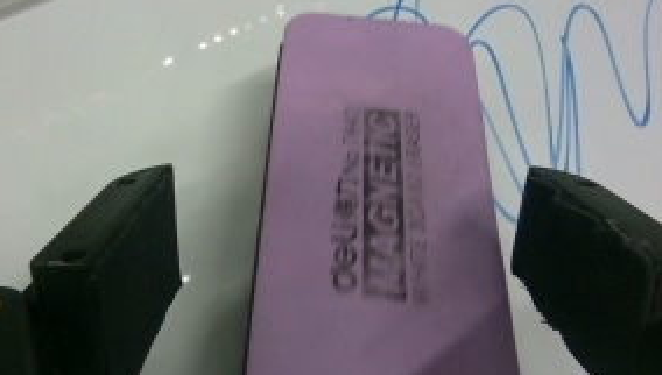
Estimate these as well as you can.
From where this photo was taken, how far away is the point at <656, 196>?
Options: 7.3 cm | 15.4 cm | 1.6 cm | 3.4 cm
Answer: 15.4 cm
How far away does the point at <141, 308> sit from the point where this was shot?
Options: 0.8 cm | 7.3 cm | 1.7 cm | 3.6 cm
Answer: 7.3 cm
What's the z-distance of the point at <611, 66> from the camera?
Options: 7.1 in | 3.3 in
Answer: 7.1 in
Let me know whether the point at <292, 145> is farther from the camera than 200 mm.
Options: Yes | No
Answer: No
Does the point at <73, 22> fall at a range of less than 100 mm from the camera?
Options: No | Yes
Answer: No
